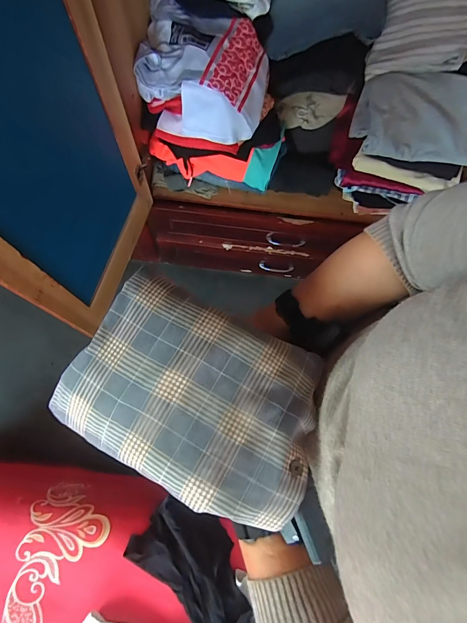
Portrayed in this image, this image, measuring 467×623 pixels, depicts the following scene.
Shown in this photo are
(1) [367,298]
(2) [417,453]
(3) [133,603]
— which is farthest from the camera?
(3) [133,603]

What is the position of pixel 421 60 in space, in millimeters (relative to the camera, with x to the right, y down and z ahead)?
(403, -538, 755)

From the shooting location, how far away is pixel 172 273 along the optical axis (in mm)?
1408

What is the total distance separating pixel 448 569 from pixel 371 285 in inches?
10.11

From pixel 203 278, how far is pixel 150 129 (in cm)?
68.1

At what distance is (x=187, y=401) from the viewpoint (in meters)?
0.30

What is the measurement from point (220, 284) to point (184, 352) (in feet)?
3.76

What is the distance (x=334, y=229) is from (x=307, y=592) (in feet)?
2.86

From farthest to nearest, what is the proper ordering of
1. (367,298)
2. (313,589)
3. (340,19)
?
(340,19) > (367,298) > (313,589)

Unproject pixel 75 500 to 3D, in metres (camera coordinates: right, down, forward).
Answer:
(-0.353, 0.423, 0.787)

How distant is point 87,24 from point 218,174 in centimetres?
42.0

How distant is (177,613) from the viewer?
69.8cm

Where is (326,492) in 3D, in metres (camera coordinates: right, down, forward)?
(0.075, 0.147, 0.286)

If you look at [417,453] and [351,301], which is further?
[351,301]

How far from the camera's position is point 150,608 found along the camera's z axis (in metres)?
0.70

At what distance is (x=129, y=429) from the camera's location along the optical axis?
30.2cm

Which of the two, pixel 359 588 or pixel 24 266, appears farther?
pixel 24 266

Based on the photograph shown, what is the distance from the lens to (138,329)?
321 mm

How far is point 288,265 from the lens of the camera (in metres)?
1.19

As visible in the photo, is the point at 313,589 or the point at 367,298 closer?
the point at 313,589

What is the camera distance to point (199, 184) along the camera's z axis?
930 mm

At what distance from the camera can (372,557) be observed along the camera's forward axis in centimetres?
20.9

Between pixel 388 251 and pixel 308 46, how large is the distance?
26.42 inches
